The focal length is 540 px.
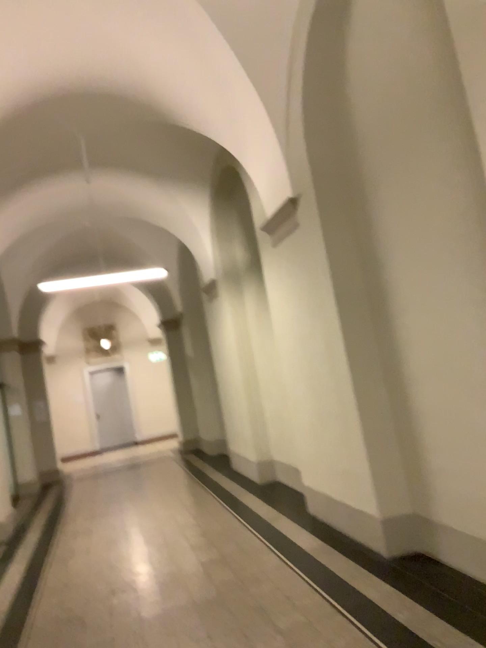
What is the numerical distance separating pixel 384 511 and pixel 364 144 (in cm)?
283

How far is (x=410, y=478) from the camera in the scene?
167 inches

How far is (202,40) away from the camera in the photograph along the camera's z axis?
15.0 feet

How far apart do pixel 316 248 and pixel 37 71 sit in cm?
289

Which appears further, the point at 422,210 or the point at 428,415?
the point at 428,415

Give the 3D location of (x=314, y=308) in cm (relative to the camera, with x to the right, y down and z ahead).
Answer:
(66, -7, 498)

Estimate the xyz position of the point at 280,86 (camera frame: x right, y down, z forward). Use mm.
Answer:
(331, -1954, 4594)

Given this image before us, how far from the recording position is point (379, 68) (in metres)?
3.80

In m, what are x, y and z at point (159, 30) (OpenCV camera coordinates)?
(-0.68, -2.37, 4.50)

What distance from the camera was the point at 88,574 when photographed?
4.95m

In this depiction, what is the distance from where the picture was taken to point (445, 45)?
3.17 meters

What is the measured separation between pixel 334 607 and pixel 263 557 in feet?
4.36

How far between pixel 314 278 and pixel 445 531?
2.27 meters

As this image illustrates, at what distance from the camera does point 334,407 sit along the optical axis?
4855mm

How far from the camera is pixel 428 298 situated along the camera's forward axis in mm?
3662

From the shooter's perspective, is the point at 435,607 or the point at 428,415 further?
the point at 428,415

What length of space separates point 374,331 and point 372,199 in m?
1.03

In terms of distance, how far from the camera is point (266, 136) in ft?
16.2

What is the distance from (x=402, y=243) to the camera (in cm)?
386

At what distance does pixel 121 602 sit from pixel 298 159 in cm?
395
